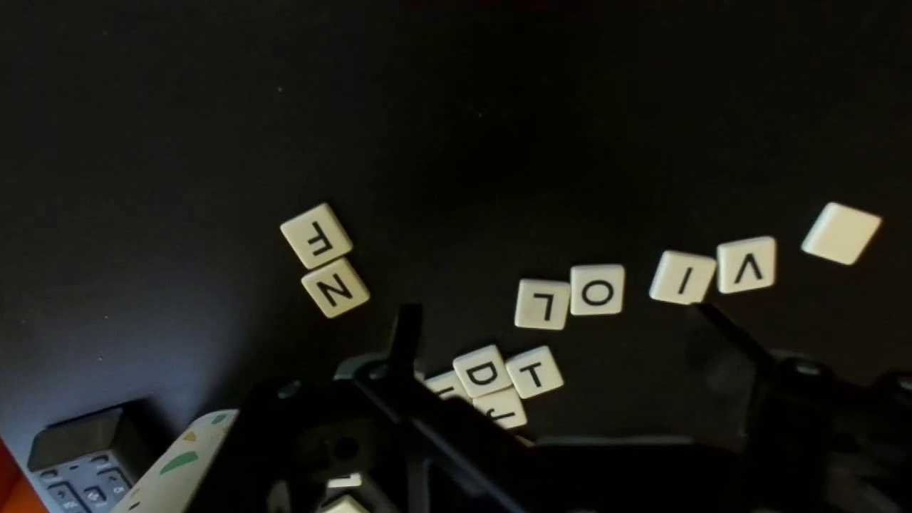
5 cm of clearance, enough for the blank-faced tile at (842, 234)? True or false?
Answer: true
